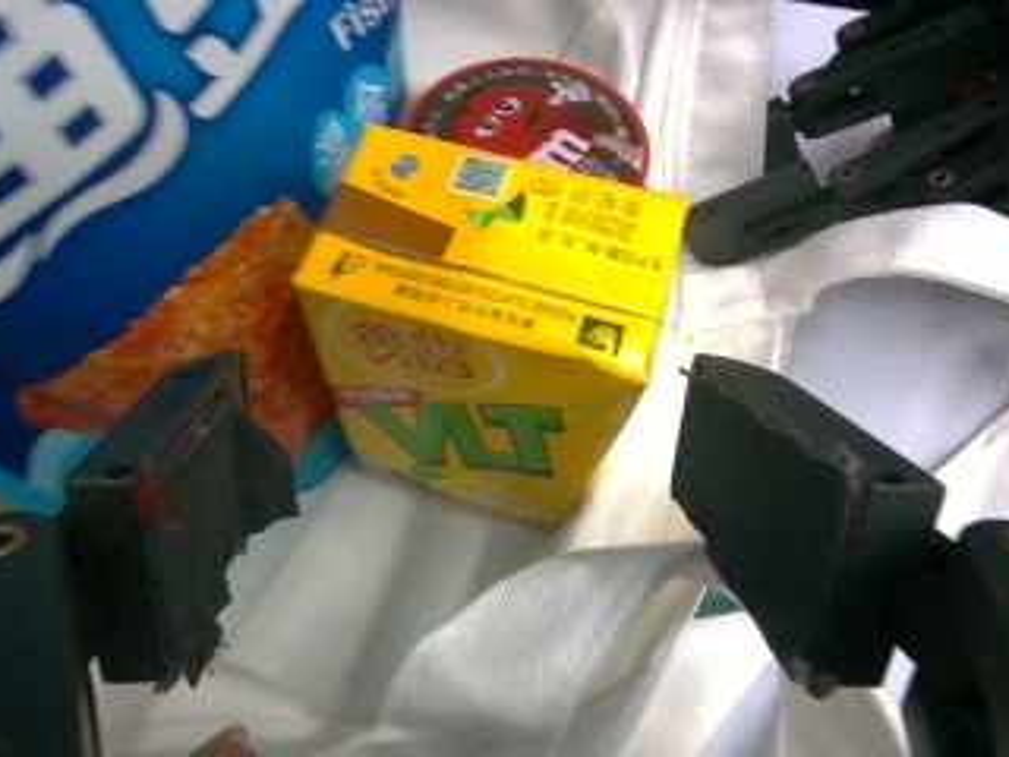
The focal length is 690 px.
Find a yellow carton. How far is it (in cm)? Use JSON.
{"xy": [484, 279], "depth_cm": 11.9}
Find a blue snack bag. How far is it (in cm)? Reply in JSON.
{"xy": [29, 165], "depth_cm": 9.2}
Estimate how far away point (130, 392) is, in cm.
13.3
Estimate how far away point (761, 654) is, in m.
0.180
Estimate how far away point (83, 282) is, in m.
0.109
